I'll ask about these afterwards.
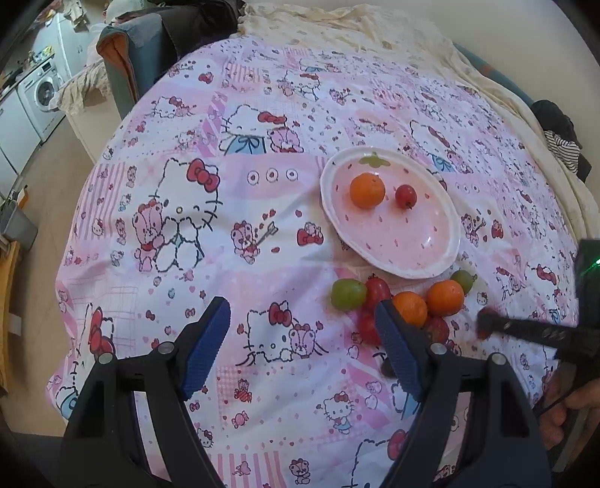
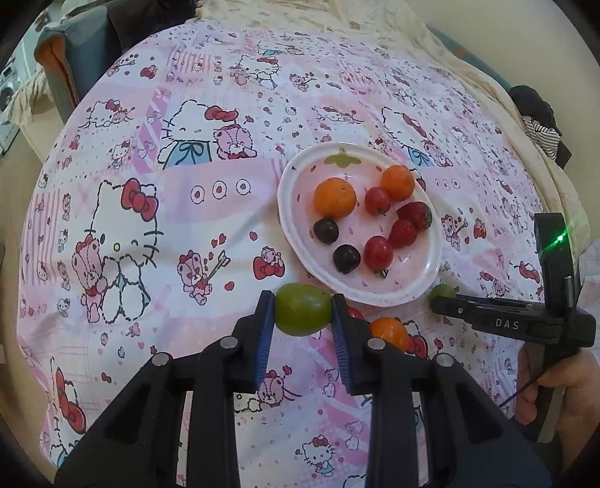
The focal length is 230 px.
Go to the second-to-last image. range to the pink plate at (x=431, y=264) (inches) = 9.2
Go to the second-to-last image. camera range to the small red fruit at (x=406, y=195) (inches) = 10.6
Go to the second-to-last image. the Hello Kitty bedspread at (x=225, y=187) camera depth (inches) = 9.3
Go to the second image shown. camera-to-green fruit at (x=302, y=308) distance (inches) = 4.4
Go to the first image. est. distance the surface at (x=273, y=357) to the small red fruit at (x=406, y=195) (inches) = 9.5
